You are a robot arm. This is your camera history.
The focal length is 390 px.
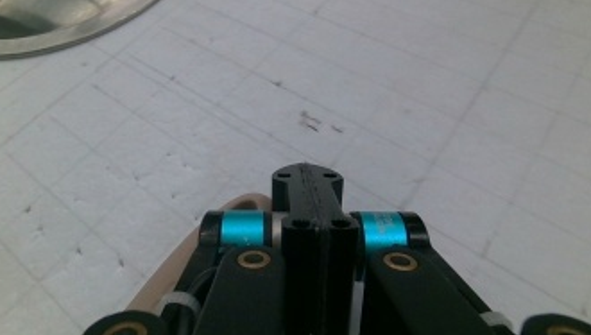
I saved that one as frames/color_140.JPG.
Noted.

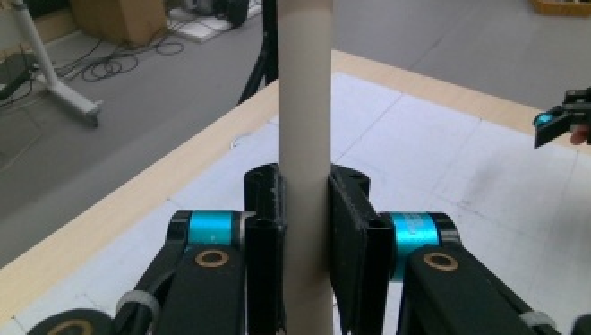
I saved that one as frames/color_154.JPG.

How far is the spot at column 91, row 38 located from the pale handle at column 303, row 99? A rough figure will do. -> 271cm.
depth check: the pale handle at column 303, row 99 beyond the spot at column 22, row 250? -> No.
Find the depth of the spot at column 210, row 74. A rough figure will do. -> 202cm.
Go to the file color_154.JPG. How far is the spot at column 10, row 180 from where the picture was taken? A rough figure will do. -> 139cm.
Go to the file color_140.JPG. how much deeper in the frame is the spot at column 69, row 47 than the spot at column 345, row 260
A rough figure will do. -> 8cm.
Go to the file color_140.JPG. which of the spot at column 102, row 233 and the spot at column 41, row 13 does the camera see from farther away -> The spot at column 41, row 13.
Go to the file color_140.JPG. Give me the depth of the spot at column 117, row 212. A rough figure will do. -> 11cm.
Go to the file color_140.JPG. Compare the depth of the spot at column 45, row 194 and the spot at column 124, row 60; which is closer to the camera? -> The spot at column 45, row 194.
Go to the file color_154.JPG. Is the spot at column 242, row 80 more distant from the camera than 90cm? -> Yes.
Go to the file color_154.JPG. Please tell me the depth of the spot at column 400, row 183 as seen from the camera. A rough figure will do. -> 50cm.
